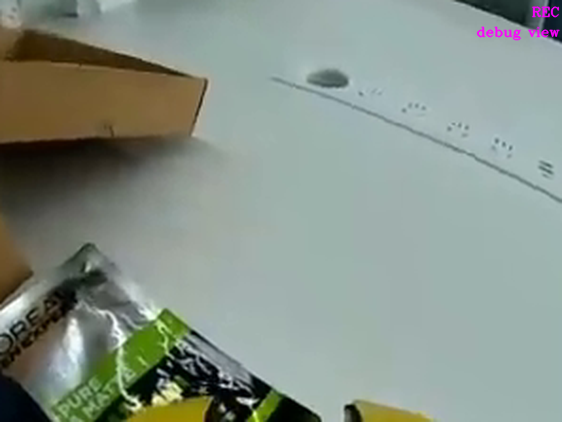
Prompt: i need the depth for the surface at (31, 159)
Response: Maybe 10.4 inches.

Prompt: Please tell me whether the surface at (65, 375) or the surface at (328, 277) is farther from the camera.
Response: the surface at (328, 277)

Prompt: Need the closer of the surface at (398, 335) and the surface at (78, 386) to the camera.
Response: Pretty sure it's the surface at (78, 386).

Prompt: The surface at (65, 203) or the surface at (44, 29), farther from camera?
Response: The surface at (44, 29) is further.

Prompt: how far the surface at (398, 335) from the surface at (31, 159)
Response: That's roughly 11.1 inches.

